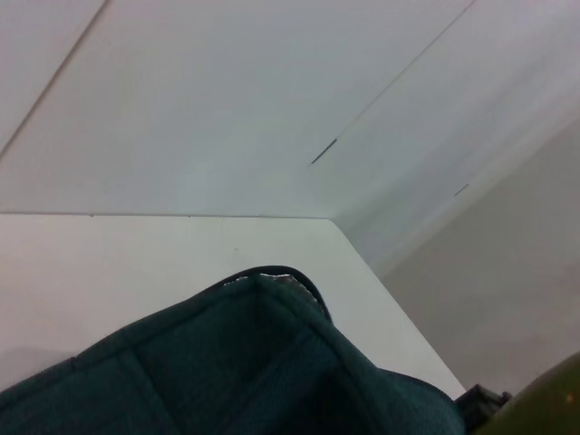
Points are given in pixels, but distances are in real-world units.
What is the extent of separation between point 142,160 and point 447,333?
4.789 feet

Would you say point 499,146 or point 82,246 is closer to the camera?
point 82,246

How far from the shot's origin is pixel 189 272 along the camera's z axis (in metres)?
0.538

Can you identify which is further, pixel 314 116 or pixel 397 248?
pixel 397 248

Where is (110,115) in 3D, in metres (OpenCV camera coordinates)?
(-0.124, -0.074, 0.395)

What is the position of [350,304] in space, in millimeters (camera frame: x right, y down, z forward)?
(89, 115, 749)

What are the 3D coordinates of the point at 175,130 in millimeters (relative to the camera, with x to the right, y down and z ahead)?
(-90, -73, 454)

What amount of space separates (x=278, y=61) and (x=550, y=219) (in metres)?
1.371

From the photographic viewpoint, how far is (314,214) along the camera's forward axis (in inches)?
33.33

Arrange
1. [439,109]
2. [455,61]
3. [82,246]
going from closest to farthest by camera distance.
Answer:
[82,246] < [455,61] < [439,109]

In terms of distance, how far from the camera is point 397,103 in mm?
675

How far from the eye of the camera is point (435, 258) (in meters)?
1.724

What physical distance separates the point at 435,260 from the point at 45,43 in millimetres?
1551

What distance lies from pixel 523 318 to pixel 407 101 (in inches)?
46.11

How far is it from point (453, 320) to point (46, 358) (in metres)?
1.524

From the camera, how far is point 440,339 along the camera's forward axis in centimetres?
173.2

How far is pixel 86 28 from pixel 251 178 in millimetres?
308

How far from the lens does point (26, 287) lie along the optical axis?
1.273ft

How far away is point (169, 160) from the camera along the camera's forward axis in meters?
0.488

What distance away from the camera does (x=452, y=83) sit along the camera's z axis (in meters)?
0.728

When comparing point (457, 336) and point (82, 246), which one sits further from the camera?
point (457, 336)

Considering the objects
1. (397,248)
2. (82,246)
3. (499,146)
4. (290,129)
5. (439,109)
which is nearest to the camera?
(82,246)

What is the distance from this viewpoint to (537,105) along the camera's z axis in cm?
109.7
